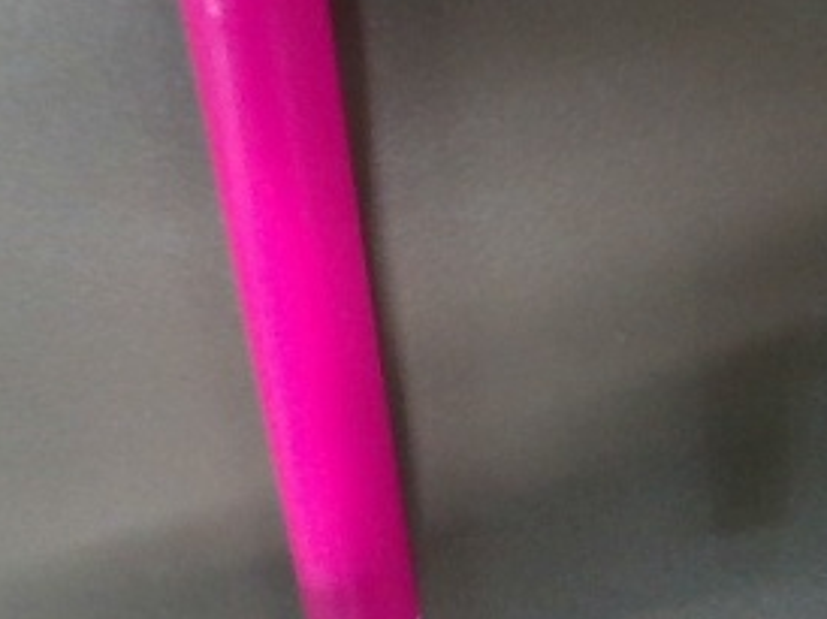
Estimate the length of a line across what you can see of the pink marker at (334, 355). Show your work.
Real span ≈ 1.5 cm
Edges: (255, 370), (377, 347)
Span in the image = √((377 - 255)² + (370 - 347)²) = 124 px
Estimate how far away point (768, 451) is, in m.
0.15
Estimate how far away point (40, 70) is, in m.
0.14
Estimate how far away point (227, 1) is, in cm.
12.0
